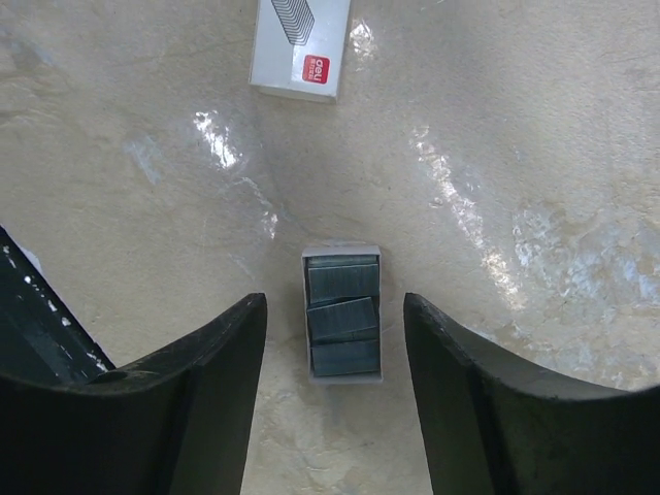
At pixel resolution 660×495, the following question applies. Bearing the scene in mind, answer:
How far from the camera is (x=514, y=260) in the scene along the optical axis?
16.4cm

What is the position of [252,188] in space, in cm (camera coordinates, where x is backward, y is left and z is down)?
(-16.2, 3.4, -2.6)

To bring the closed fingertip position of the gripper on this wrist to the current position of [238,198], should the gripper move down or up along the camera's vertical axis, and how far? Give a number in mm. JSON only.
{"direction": "up", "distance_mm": 40}

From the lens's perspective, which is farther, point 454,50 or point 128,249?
point 128,249

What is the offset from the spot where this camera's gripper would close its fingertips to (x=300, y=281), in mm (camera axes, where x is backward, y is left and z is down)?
(-20, 14, -7)

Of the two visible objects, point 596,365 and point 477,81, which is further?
point 596,365

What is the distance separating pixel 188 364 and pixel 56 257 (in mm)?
129

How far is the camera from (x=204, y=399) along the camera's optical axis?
0.081m

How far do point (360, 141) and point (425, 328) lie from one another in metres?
0.079

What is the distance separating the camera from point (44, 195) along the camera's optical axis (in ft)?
0.543

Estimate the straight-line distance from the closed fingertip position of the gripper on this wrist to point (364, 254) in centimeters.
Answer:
2.2

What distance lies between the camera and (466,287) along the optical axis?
0.167 metres

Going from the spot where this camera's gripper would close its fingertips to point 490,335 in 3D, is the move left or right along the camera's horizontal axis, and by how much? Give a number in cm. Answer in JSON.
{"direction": "right", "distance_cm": 6.6}

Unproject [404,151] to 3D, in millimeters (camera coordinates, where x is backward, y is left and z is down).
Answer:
(-157, -26, -40)

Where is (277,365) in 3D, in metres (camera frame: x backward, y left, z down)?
(-0.177, 0.026, 0.049)

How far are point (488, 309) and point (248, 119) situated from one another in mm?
124

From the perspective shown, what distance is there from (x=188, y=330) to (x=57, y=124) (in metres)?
0.098

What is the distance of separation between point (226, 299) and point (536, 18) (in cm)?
16.1

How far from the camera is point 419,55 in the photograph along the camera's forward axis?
150 mm

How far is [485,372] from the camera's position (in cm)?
7.6

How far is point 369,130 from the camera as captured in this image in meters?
0.156

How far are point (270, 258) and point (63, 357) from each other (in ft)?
0.338

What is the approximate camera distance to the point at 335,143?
0.157 m

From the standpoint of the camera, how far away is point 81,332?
17.6cm
